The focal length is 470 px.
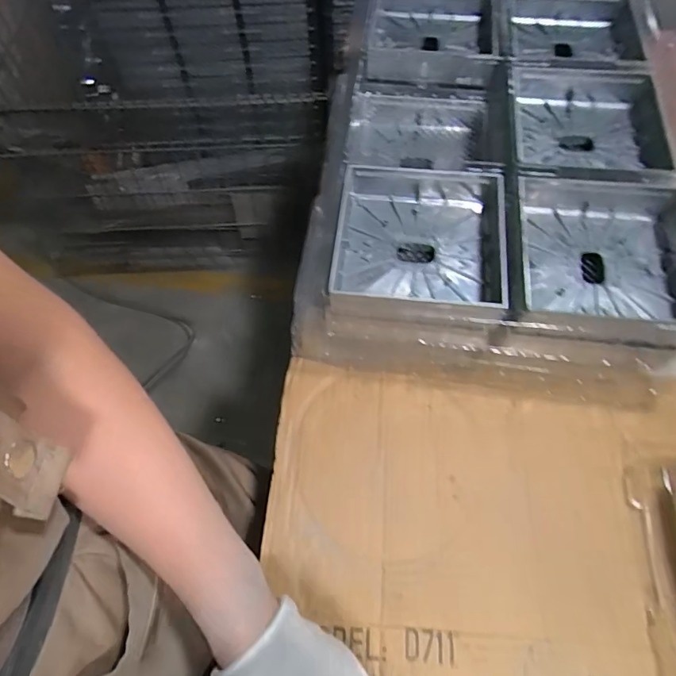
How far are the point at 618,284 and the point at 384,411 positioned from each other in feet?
0.74

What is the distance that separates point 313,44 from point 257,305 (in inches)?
25.18

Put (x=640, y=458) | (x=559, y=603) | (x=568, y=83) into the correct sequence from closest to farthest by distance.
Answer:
(x=559, y=603) < (x=640, y=458) < (x=568, y=83)

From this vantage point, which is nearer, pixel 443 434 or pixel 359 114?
pixel 443 434

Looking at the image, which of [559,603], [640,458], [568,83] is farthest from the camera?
[568,83]

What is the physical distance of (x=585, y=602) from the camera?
0.36 metres

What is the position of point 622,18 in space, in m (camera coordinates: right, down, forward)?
(0.365, -0.409, 0.599)

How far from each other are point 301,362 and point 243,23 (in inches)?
36.85

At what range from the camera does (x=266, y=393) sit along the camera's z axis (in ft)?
3.93

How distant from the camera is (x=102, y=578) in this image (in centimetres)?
30.4

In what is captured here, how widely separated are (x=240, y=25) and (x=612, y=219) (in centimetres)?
94.2

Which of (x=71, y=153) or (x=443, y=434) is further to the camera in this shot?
(x=71, y=153)

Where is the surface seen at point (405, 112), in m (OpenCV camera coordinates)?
(0.078, -0.261, 0.541)

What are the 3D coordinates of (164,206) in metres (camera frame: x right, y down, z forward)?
(-0.455, -0.345, 1.228)

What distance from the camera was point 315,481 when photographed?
0.40m

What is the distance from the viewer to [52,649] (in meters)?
0.27

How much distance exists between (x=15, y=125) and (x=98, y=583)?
1108 mm

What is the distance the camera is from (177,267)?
1387 mm

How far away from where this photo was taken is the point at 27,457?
0.19 metres

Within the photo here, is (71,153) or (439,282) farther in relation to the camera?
(71,153)

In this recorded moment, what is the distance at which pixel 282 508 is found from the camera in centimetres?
39.0

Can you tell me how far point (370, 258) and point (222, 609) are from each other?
0.29 m

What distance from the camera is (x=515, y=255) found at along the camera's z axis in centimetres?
37.6
